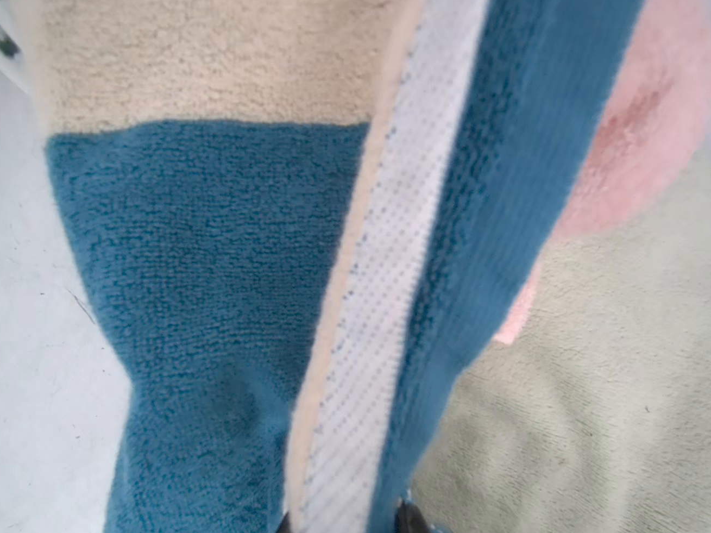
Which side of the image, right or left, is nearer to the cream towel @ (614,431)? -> right
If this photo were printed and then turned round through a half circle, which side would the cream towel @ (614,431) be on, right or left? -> left
